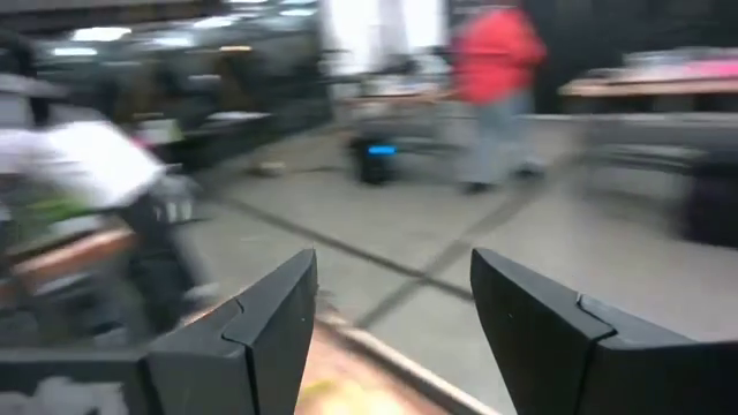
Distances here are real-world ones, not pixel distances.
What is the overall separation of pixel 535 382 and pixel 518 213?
289.1 centimetres

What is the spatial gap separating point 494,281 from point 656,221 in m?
2.902

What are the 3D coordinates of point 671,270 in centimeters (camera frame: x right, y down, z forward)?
(159.6, 34.7, 194.3)

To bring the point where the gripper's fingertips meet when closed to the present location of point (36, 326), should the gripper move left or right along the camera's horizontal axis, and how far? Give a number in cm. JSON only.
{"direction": "left", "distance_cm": 47.9}

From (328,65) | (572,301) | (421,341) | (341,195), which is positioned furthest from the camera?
(328,65)

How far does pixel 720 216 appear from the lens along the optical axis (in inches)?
79.38

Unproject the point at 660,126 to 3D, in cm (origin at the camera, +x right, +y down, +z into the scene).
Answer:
(182.2, -48.3, 230.5)

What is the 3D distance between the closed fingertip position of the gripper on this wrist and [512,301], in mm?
34

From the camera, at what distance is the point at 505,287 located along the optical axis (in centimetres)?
8.5

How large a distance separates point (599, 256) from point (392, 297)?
3.993ft

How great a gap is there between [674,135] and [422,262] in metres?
1.709

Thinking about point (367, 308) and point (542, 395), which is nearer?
point (542, 395)

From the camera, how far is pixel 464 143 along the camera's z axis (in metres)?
3.766

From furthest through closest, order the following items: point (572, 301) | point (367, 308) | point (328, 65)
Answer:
point (328, 65), point (367, 308), point (572, 301)

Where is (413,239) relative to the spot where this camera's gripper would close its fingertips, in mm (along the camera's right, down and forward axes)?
(322, 231, 2577)

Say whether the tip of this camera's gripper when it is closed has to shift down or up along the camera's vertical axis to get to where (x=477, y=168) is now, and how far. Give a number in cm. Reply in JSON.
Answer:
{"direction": "up", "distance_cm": 32.1}

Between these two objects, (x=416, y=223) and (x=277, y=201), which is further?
(x=277, y=201)

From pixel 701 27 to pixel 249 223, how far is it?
11.869ft

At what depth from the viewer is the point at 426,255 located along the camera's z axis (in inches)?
97.16

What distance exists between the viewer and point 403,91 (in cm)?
347.0

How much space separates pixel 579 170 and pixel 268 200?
2984 mm

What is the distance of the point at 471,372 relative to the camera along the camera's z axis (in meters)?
1.582

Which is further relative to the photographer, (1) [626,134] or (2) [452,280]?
(1) [626,134]

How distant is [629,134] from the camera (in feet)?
8.062

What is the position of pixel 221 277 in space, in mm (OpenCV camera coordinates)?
(-1035, 523, 2678)

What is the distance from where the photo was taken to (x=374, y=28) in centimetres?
479.5

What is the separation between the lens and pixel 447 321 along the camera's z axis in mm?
1891
